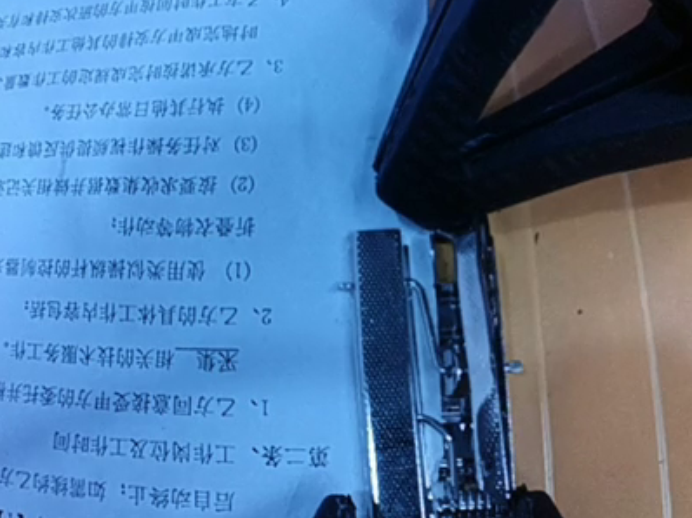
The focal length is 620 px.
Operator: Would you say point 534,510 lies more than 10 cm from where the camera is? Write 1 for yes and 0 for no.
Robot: 0
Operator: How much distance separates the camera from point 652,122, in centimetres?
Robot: ~8.6 cm
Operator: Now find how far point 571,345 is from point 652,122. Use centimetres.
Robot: ~4.3 cm
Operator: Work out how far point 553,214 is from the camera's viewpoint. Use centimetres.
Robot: ~11.6 cm
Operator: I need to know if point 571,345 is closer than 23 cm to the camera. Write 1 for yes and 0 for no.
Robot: 1
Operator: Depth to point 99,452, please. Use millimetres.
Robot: ~104 mm
